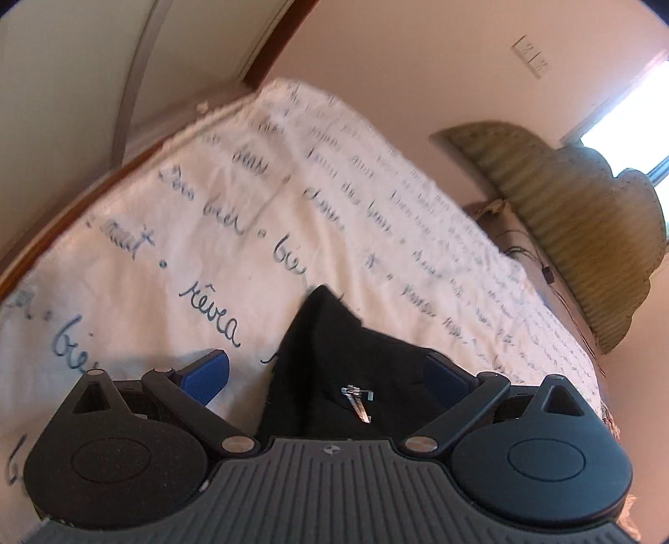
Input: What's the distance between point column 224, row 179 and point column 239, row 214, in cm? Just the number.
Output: 3.7
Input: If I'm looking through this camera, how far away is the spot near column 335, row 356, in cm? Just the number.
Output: 18.7
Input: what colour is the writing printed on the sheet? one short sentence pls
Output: The writing on the sheet is blue.
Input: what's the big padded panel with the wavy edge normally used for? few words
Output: Backing the head of a bed
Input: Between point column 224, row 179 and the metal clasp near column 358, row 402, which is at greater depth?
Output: point column 224, row 179
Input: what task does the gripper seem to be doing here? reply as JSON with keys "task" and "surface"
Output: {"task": "handling a piece of dark fabric", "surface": "bed"}
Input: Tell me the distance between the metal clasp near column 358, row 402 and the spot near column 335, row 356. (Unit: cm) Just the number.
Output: 3.3
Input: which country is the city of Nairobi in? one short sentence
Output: Nairobi is in Kenya.
